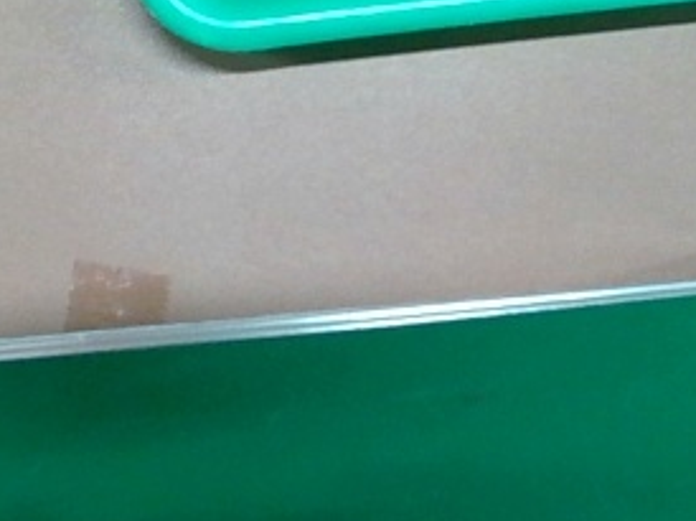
Of pixel (636, 372) and pixel (649, 16), the one farther from the camera is pixel (649, 16).
Of pixel (458, 395) and pixel (615, 181), the one farther from the camera is pixel (615, 181).
Measured from the camera, pixel (651, 141) is 305 mm away.
The vector from pixel (458, 395) to pixel (615, 181) has a length of 106 mm.
From where the picture was taken, pixel (87, 174) is about 287 mm away.
